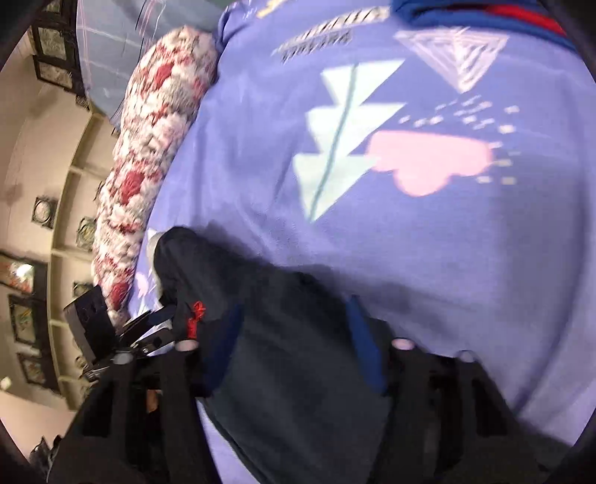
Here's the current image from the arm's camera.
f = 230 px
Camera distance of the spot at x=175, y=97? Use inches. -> Depth: 15.0 in.
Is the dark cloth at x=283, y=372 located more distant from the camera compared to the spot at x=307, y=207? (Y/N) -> N
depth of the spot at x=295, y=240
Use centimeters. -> 18.7 cm.
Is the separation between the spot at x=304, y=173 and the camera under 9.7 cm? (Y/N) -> N
